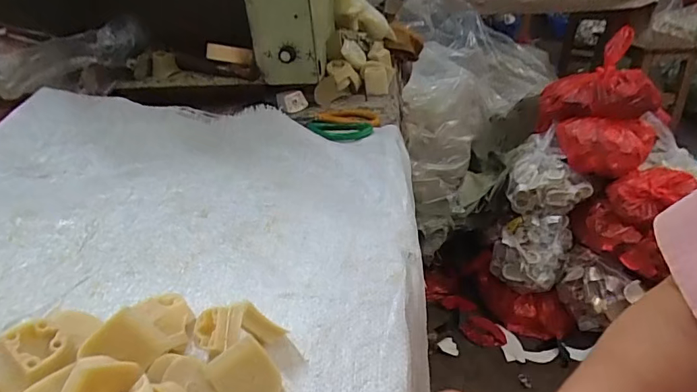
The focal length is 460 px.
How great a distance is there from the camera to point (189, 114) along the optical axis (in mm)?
704

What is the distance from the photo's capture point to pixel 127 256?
460 mm

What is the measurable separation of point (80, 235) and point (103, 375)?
28.5cm

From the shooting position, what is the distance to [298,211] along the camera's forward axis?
1.651 feet

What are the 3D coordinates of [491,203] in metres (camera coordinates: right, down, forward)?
(0.404, 0.022, 1.301)

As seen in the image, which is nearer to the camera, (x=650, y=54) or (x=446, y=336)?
(x=446, y=336)

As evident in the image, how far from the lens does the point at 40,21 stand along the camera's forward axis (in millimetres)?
953

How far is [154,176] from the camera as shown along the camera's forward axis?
597 millimetres

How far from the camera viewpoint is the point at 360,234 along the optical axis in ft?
1.508

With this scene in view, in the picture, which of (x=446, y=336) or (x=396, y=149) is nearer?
(x=396, y=149)

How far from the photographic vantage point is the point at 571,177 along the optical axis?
1202 mm

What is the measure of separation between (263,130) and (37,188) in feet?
0.961

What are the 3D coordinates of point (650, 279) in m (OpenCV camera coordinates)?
(0.713, 0.198, 1.091)

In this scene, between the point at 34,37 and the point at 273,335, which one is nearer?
the point at 273,335

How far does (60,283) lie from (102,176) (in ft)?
0.695

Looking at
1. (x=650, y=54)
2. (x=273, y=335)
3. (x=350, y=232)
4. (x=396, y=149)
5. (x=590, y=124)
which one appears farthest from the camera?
(x=650, y=54)

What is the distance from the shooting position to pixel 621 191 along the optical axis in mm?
1123

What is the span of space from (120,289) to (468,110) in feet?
3.572

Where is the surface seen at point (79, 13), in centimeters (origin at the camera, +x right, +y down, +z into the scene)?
(-51.4, -34.9, 88.0)

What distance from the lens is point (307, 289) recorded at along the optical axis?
15.86 inches

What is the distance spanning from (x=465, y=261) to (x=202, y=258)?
103.0cm

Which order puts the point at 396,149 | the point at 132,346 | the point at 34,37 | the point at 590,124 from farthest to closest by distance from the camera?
1. the point at 590,124
2. the point at 34,37
3. the point at 396,149
4. the point at 132,346

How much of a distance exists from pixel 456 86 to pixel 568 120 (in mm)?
309
